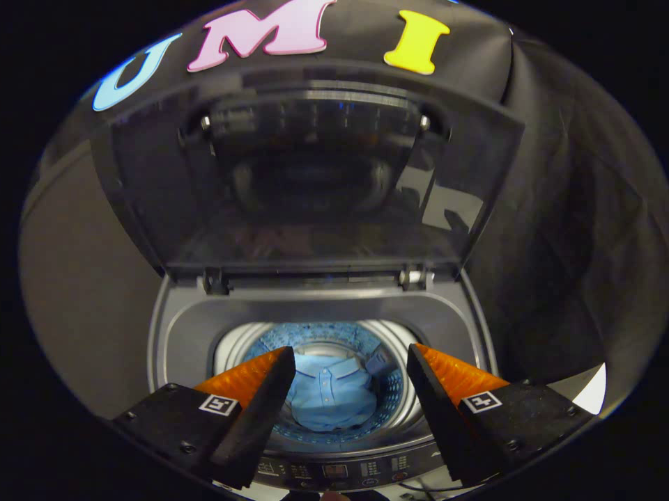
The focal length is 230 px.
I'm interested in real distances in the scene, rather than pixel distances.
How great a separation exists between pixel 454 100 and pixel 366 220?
15.8 centimetres

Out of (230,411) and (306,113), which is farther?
(306,113)

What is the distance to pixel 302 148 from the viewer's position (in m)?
0.155

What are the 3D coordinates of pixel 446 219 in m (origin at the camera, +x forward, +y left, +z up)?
(0.227, -0.121, 0.040)

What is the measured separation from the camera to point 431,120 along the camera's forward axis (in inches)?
5.77

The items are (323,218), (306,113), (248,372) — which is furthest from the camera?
(323,218)

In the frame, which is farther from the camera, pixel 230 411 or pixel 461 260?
pixel 461 260

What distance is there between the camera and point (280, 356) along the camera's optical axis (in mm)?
133

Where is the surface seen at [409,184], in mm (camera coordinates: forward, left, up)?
(192, -67, 70)

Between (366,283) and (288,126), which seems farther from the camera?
(366,283)

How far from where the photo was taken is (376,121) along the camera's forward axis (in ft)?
0.468

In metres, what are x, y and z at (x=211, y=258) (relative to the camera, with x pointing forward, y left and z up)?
(0.240, 0.144, -0.009)

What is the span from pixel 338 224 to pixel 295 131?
108 mm

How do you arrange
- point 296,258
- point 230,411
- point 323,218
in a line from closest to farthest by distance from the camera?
point 230,411, point 323,218, point 296,258

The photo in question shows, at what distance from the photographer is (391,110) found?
5.37 inches

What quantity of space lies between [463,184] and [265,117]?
0.193m

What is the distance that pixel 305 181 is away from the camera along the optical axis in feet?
0.587

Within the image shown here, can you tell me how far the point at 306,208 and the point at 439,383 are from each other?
183mm

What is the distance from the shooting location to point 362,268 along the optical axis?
0.262m

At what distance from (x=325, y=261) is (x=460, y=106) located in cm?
22.8

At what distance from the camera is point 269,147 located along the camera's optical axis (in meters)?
0.152

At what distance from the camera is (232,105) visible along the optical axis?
0.117 metres

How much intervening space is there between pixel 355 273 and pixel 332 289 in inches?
1.37
